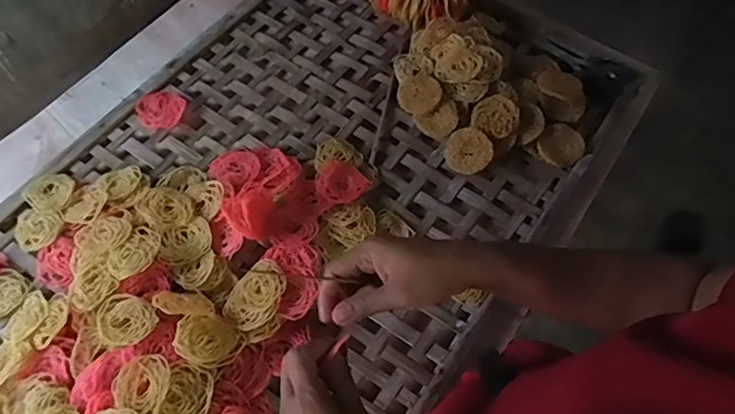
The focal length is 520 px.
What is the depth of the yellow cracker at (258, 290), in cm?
67.0
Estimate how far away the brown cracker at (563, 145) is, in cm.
79.7
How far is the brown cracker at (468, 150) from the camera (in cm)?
78.6
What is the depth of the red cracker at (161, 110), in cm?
81.0
